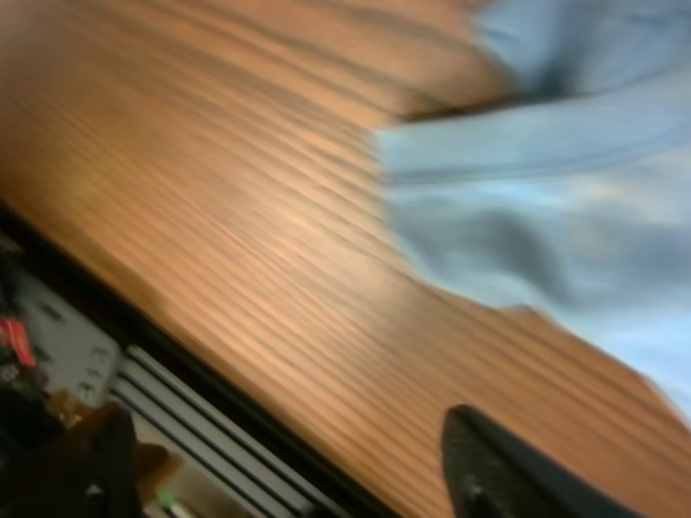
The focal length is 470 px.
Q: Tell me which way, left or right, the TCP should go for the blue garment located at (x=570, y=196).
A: right
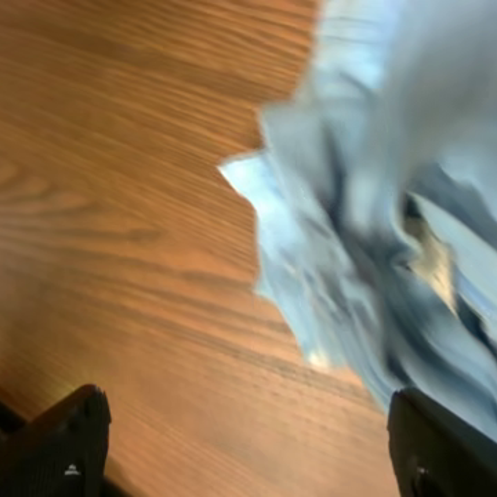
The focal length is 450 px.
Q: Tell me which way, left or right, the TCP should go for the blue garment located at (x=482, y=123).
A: right
